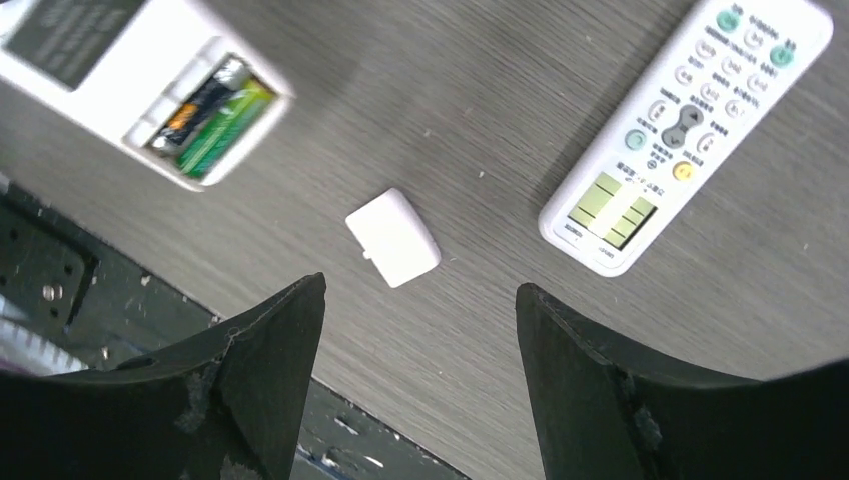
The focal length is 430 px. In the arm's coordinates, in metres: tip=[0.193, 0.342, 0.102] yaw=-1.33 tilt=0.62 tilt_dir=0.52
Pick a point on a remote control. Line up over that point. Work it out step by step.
Remote control: at (744, 45)
Spot straight below the gripper: (454, 225)
Error right in the image: about 0.117 m
Error up in the image: about 0.085 m
Image right, in the arm's axes = (cos(yaw), sin(yaw)) = (cos(-1.33), sin(-1.33)) = (0.238, -0.971)
Image up, in the arm's axes = (-sin(yaw), cos(yaw)) = (0.971, 0.238)
Move = error right * image right + error up * image up = 0.117 * (0.238, -0.971) + 0.085 * (0.971, 0.238) = (0.110, -0.093) m
Goal = tip + move = (0.193, 0.342) + (0.110, -0.093) = (0.303, 0.249) m
Distance to move = sqrt(0.110^2 + (-0.093)^2) = 0.144 m
Lined up already (within 0.02 m)? 0.144 >= 0.02, so no
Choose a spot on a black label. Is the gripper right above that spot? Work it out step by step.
Black label: at (69, 30)
Spot straight below the gripper: (454, 225)
Error right in the image: about -0.095 m
Error up in the image: about 0.081 m
Image right, in the arm's axes = (cos(yaw), sin(yaw)) = (cos(-1.33), sin(-1.33)) = (0.238, -0.971)
Image up, in the arm's axes = (-sin(yaw), cos(yaw)) = (0.971, 0.238)
Move = error right * image right + error up * image up = -0.095 * (0.238, -0.971) + 0.081 * (0.971, 0.238) = (0.056, 0.112) m
Goal = tip + move = (0.193, 0.342) + (0.056, 0.112) = (0.249, 0.454) m
Distance to move = sqrt(0.056^2 + 0.112^2) = 0.125 m
Lined up (within 0.02 m)? 0.125 >= 0.02, so no
